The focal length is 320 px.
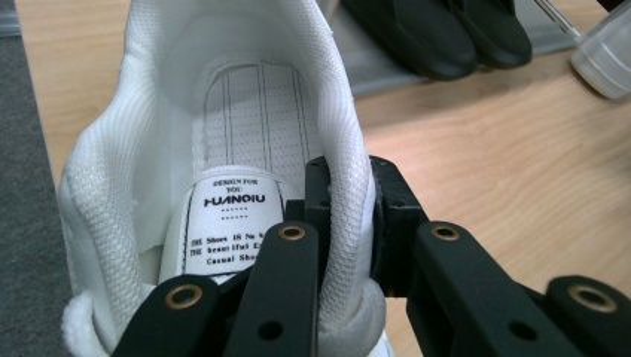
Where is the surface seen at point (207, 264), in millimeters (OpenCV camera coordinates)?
(-33, 26, 99)

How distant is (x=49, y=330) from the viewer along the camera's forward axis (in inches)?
26.73

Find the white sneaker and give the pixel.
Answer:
(223, 149)

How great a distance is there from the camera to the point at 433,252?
67 mm

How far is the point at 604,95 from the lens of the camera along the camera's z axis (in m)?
0.408

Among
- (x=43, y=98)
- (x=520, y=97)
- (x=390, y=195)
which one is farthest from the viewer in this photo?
(x=520, y=97)

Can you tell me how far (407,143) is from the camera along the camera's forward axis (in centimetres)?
27.6

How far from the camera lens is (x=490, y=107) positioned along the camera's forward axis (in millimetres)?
335

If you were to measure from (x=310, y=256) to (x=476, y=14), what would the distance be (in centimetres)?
37.2

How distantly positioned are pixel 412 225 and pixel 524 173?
0.285 m

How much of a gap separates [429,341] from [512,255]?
23.3cm

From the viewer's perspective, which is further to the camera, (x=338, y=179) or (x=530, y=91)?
(x=530, y=91)

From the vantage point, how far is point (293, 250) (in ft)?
0.222

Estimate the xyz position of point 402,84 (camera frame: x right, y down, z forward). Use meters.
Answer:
(0.080, -0.087, 0.298)

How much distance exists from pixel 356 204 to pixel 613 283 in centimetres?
32.9

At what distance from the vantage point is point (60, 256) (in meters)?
0.744

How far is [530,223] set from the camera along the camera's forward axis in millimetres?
279

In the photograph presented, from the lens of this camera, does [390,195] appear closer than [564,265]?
Yes
